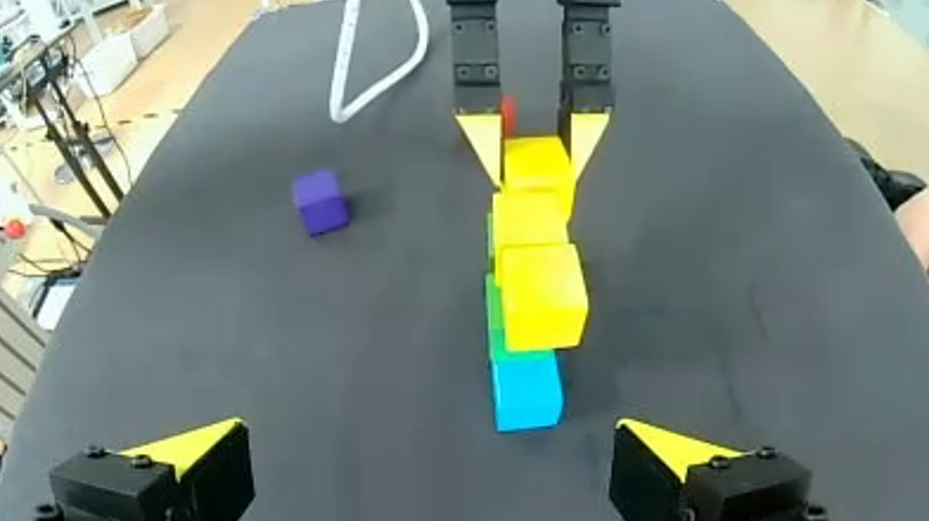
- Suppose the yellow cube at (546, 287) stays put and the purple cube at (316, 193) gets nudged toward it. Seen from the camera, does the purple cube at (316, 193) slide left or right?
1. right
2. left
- 1
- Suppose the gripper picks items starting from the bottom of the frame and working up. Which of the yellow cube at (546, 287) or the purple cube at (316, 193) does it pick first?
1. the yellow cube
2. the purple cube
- 1
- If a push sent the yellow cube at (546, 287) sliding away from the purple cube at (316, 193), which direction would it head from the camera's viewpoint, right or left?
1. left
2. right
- 2
